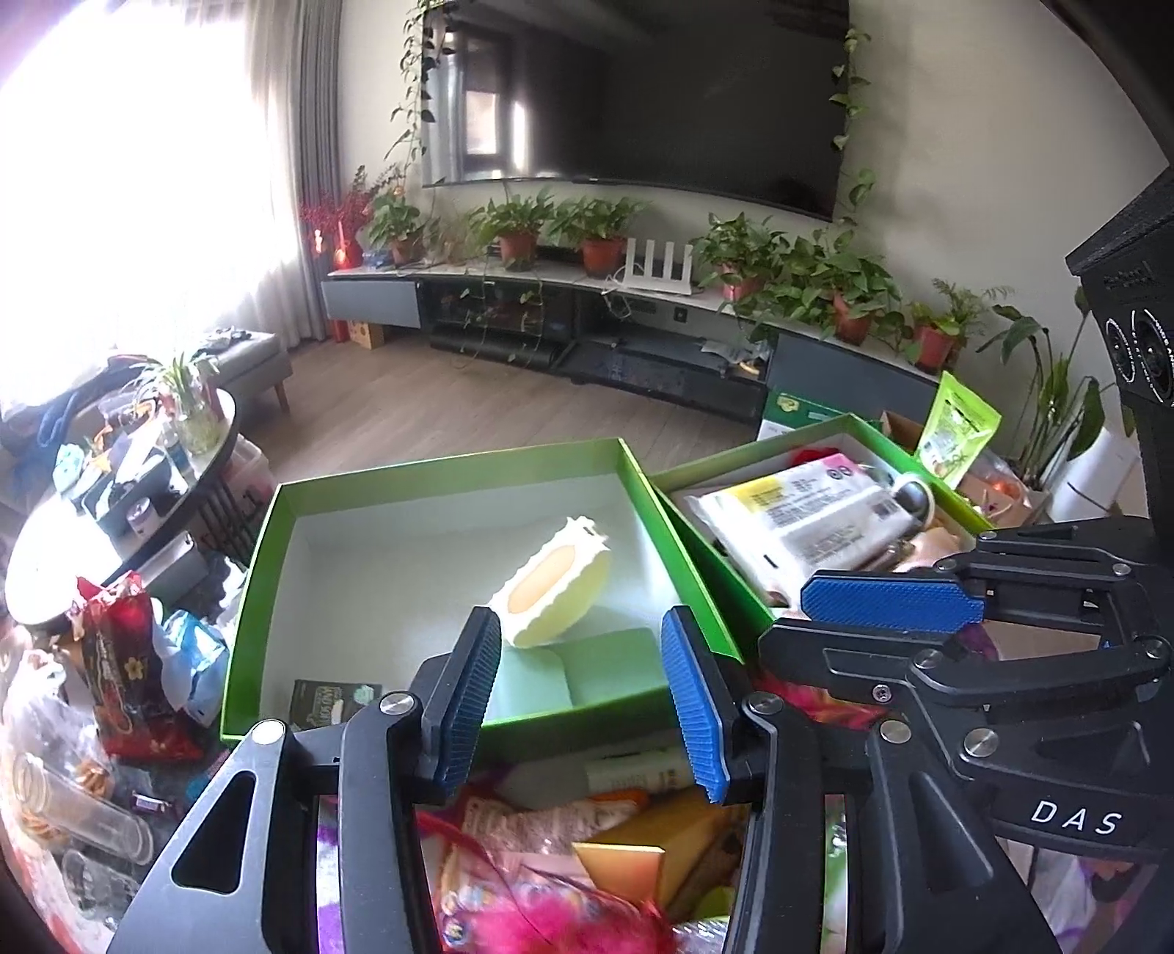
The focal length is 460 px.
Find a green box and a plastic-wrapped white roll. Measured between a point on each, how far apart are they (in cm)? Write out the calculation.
Green box: pixel (368, 574), depth ~ 29.8 cm
Plastic-wrapped white roll: pixel (560, 581), depth ~ 25.2 cm
Difference in the image plane ~ 14.2 cm
Depth difference = 29.8 - 25.2 = 4.6 cm
Straight-line distance = sqrt(difference in the image plane**2 + depth difference**2) = sqrt(14.2**2 + 4.6**2) = 14.9 cm
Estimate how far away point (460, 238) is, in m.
1.488
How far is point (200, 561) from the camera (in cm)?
48.9
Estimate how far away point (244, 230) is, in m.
1.387
